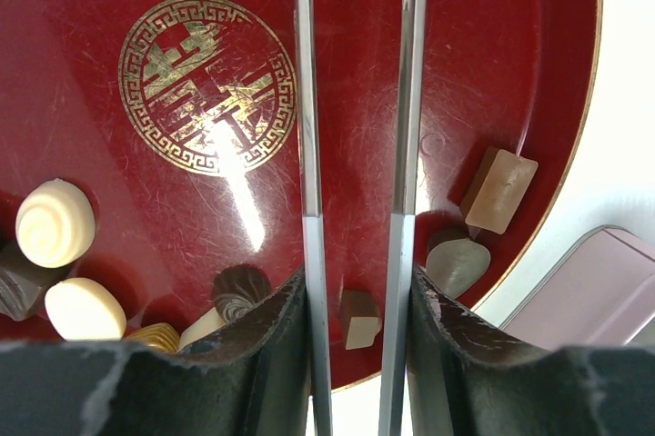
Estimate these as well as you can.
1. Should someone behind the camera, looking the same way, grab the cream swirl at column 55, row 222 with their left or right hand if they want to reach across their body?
Right
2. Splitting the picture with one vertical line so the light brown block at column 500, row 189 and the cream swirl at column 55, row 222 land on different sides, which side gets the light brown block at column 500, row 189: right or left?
Right
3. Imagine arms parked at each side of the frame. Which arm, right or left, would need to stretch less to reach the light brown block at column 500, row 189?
Right
